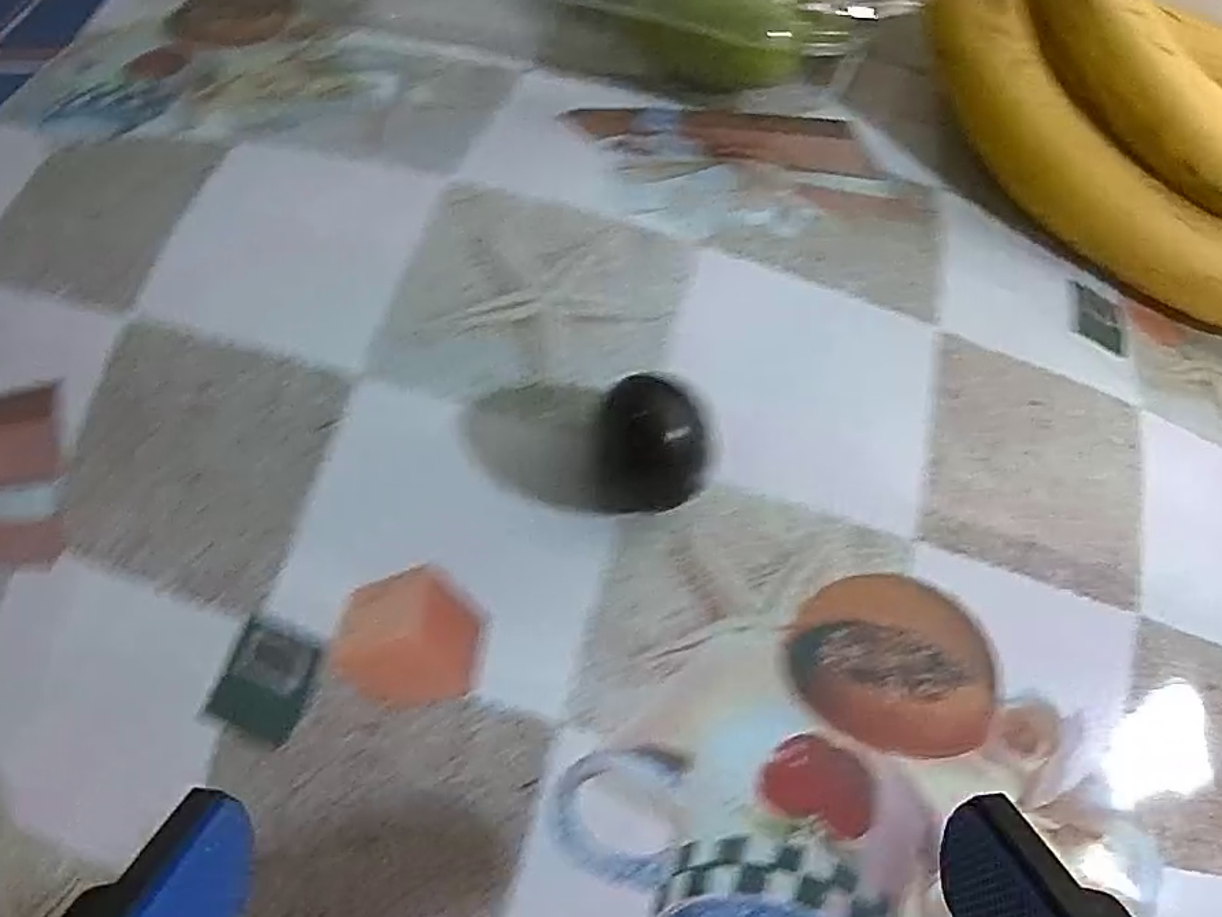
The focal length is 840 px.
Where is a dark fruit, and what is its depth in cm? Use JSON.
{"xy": [655, 440], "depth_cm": 16.3}
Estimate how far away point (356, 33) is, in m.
0.233
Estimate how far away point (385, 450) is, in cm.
18.2
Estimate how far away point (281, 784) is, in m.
0.157
